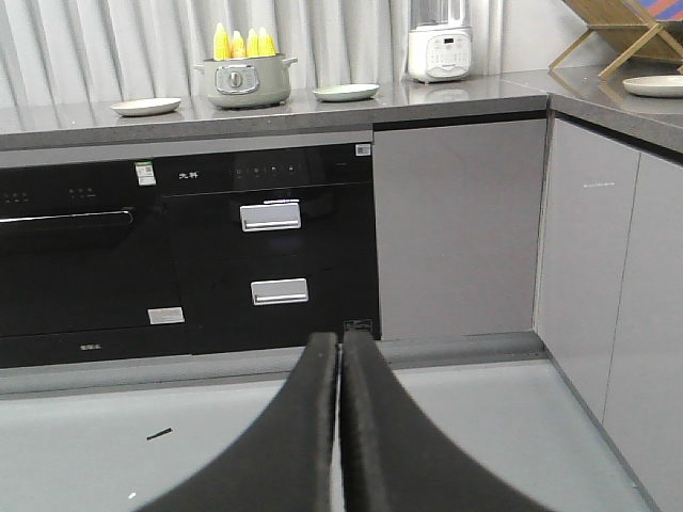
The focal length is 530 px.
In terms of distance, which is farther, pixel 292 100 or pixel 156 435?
pixel 292 100

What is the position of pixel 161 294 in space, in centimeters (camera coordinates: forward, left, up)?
(157.8, 52.2, -15.8)

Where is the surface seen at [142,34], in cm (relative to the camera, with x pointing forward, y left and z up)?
(191.1, 69.8, 73.4)

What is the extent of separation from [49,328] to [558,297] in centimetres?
145.7

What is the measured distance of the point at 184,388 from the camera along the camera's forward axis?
5.540 ft

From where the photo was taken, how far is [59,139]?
1388 mm

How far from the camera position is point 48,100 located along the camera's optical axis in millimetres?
1981

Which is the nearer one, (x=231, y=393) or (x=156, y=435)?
(x=156, y=435)

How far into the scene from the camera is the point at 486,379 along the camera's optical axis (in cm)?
161.3

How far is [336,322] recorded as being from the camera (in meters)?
1.637

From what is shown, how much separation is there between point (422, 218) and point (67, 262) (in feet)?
3.297

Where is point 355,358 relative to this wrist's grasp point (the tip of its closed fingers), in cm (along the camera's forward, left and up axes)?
(-1.8, -0.3, 0.7)

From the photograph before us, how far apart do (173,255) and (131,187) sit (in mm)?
221

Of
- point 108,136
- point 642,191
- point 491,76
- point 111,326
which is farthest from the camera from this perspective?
point 491,76

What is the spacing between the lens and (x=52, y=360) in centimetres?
165.4

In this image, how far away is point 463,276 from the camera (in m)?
1.579

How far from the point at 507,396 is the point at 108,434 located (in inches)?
44.50

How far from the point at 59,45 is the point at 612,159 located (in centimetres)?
181.5

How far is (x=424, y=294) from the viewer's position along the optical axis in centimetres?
160.3

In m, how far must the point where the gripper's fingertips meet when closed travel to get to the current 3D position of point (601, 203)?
1.180

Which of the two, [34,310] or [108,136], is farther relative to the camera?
[34,310]

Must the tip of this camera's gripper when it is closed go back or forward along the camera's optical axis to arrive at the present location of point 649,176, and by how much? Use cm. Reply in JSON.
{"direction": "forward", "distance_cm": 84.1}

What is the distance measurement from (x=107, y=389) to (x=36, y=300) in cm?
36.0

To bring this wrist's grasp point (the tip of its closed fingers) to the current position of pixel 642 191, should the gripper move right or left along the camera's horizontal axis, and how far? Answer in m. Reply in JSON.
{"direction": "right", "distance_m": 0.554}

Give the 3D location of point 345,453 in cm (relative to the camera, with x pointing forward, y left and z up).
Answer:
(10.3, -0.1, -4.1)

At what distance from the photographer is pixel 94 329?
161.6 centimetres

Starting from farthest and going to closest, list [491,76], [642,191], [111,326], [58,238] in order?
1. [491,76]
2. [111,326]
3. [58,238]
4. [642,191]
